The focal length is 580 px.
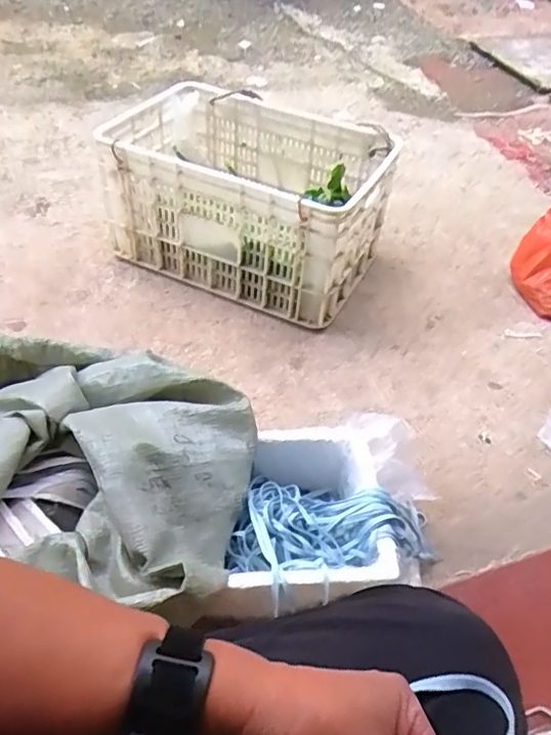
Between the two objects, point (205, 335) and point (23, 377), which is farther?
point (205, 335)

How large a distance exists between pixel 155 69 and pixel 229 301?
1.28m

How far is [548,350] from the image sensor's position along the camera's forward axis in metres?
1.28

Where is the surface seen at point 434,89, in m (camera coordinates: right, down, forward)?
(0.566, -0.988, 2.063)

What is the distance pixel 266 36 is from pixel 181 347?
5.133ft

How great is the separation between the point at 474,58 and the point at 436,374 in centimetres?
157.6

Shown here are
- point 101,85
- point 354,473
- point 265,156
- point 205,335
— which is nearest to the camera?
point 354,473

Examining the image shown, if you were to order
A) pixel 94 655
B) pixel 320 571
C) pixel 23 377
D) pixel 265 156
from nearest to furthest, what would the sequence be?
1. pixel 94 655
2. pixel 320 571
3. pixel 23 377
4. pixel 265 156

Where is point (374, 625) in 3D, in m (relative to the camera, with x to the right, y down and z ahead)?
(0.068, 0.179, 0.402)

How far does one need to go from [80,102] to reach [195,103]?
1.01 m

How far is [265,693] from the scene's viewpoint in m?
0.29

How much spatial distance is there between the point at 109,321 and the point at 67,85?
4.137ft

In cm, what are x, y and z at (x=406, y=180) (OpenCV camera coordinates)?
(39.4, -56.3, 175.1)

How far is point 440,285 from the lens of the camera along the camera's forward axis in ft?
4.68

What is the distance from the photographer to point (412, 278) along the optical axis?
56.58 inches

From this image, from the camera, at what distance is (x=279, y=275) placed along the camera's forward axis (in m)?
1.24

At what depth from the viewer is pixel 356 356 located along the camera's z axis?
4.062 feet

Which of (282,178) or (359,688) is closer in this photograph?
(359,688)

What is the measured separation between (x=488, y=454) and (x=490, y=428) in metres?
0.06

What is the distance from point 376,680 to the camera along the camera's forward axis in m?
0.32

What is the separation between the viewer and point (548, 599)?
863mm

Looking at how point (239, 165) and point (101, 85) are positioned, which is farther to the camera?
point (101, 85)

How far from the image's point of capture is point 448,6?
7.921 ft
